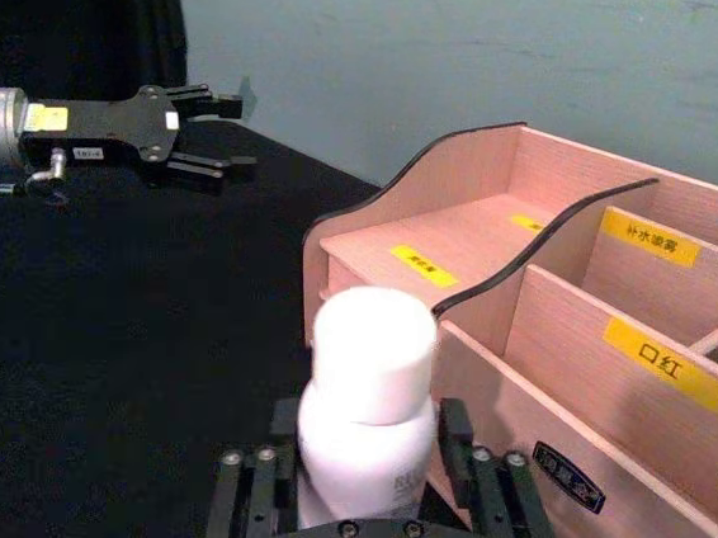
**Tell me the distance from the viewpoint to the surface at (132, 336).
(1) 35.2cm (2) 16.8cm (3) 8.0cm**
1

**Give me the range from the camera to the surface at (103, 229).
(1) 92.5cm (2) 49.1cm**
2

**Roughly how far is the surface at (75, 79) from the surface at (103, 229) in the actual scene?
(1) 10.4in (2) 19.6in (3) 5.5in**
2

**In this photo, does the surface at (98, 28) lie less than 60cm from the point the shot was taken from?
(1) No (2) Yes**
1

